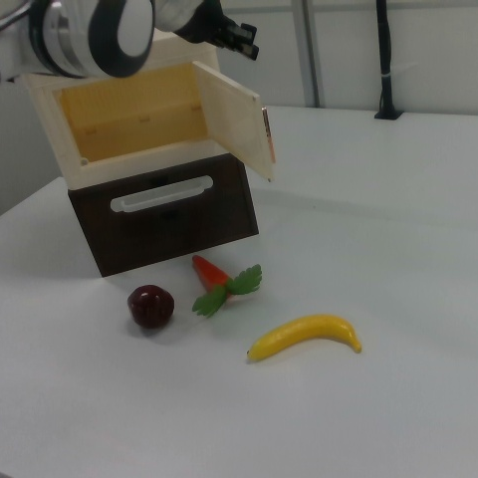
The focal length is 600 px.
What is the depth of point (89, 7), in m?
0.655
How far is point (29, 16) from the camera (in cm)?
70.1
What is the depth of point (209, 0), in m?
0.804
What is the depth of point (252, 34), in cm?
85.2
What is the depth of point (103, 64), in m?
0.678
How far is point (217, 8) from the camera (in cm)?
81.8
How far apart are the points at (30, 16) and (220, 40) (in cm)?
25.5
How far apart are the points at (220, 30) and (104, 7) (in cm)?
20.9
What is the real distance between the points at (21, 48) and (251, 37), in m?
0.299
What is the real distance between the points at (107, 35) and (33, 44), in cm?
11.1
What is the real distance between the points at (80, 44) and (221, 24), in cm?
22.4
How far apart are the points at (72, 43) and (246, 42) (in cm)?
25.6
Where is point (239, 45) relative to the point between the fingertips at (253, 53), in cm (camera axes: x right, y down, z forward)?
-1.6, 0.3, -5.0
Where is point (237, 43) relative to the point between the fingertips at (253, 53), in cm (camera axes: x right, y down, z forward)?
-1.7, 0.4, -6.0
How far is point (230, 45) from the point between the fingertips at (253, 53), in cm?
7.8
